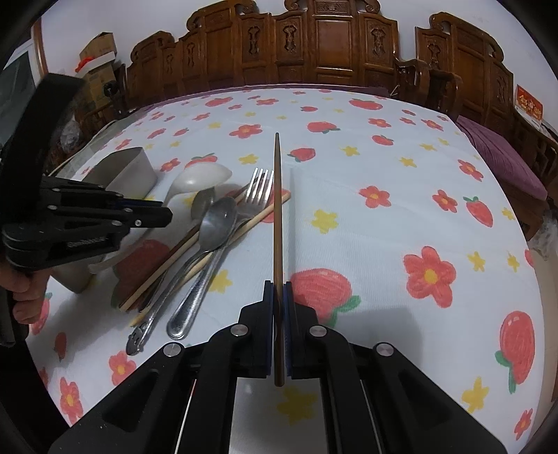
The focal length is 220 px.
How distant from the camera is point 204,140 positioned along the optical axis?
330 millimetres

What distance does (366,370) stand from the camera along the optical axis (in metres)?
0.065

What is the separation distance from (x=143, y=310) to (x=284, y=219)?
0.496 feet

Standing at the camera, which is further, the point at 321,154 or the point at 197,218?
the point at 321,154

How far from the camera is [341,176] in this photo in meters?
0.229

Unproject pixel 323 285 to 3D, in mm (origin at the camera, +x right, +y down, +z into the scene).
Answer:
(34, 37, 153)

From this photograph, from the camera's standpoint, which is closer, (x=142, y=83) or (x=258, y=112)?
(x=258, y=112)

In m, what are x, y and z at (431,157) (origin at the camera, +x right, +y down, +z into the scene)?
(0.232, -0.118, 0.248)

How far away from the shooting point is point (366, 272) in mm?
155

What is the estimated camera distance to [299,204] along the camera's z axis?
207mm

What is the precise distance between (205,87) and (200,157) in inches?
49.77

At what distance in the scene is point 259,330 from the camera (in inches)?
3.20

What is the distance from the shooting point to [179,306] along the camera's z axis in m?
0.151

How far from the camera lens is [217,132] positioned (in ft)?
1.126

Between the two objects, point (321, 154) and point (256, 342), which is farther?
point (321, 154)

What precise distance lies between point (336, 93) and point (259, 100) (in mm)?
196

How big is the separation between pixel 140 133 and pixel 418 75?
0.819 metres

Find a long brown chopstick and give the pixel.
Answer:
[277,210]
